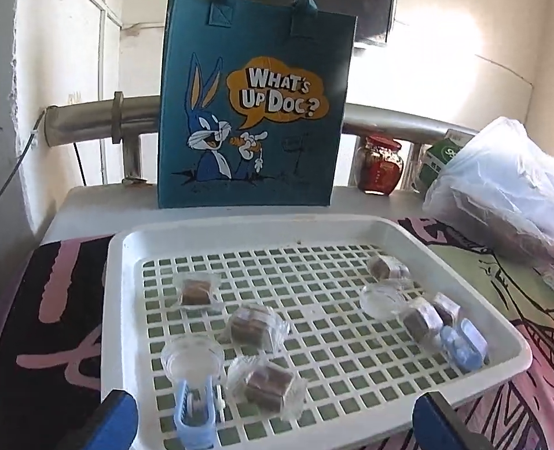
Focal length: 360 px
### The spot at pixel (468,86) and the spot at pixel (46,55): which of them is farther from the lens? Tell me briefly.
The spot at pixel (468,86).

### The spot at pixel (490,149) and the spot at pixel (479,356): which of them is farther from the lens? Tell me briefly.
The spot at pixel (490,149).

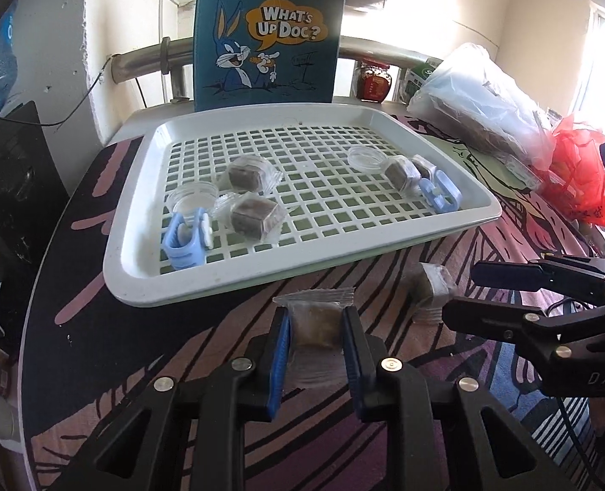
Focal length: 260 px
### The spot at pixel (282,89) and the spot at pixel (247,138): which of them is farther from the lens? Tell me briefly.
The spot at pixel (282,89).

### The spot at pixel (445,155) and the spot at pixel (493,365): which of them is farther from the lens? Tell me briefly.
The spot at pixel (445,155).

